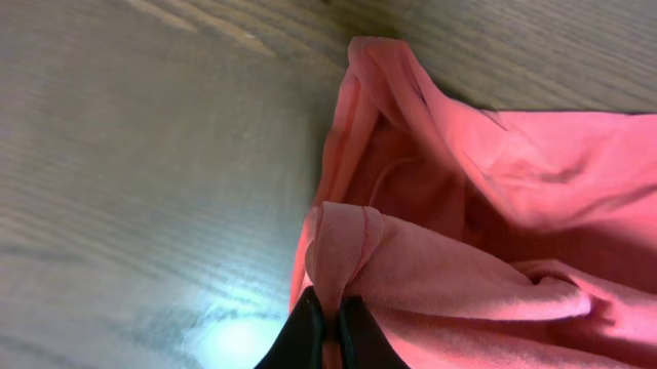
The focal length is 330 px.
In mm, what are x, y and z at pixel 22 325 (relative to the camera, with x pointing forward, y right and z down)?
(226, -211, 96)

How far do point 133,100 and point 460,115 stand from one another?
0.242 metres

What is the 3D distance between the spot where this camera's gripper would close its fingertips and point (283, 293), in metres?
0.158

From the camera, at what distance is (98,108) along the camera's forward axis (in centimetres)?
24.0

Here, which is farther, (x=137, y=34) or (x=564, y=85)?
(x=564, y=85)

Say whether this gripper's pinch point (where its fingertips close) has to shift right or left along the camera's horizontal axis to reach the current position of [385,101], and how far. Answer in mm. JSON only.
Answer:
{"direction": "right", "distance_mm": 41}

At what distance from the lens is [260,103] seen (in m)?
0.250

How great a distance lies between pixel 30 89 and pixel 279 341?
0.942 ft

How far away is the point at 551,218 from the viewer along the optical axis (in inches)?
10.13

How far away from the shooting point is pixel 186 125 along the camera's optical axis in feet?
0.801

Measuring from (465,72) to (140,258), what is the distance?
0.929 feet

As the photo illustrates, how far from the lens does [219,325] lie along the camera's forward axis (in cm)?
23.7

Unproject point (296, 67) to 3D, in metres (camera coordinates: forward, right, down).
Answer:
(0.254, -0.027, -0.090)

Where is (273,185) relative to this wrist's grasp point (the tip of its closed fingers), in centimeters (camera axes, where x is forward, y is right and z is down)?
(15.2, -4.2, -3.4)

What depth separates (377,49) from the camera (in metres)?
0.237

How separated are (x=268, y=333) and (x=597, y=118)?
1.022 ft

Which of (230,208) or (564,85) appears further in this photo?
(564,85)

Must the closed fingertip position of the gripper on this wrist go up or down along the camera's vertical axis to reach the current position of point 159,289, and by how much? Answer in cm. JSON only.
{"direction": "down", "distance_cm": 4.1}

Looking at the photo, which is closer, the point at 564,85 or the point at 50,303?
the point at 50,303

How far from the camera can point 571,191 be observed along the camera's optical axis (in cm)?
25.9

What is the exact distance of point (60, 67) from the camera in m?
0.239

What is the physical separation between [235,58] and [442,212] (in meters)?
0.194

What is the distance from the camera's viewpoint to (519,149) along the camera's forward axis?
0.258 meters

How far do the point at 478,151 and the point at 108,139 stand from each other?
0.273 m

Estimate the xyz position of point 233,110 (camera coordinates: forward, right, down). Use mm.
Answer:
(248, -73, -56)
